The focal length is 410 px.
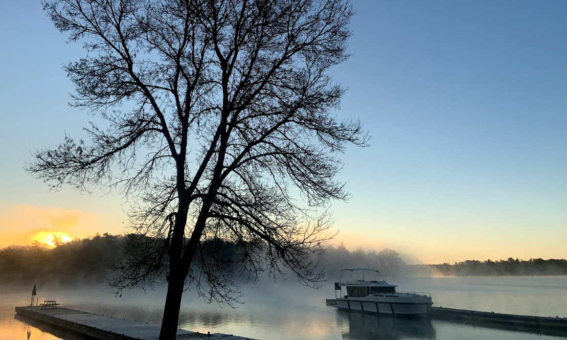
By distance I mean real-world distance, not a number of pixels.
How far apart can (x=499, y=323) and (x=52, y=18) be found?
41803mm

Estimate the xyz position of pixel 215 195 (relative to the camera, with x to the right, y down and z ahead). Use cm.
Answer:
(-185, 70, 1103)

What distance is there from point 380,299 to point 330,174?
37452mm

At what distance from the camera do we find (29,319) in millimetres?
34266

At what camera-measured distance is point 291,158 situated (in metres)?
11.4

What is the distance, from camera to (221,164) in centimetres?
1109

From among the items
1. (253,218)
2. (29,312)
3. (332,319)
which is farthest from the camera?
(332,319)

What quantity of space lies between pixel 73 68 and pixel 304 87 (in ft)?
21.1

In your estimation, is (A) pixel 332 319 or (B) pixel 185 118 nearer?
(B) pixel 185 118

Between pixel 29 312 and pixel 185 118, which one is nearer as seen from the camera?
pixel 185 118

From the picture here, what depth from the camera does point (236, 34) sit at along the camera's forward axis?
37.8ft

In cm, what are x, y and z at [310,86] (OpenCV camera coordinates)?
(76, -241, 1175)

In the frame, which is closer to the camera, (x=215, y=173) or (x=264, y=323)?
(x=215, y=173)

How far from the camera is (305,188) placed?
37.1 feet

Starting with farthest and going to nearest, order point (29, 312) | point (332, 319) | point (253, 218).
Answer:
point (332, 319) > point (29, 312) > point (253, 218)

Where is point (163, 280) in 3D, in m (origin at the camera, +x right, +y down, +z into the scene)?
(-3.57, 3.29, 11.97)

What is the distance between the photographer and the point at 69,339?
2486 centimetres

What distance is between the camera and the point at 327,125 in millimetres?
11493

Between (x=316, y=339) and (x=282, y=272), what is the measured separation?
72.2 feet

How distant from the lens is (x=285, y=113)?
1146 cm

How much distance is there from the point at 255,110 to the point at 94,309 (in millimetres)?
43695

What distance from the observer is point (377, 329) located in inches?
1463

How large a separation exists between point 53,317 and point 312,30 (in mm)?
29842
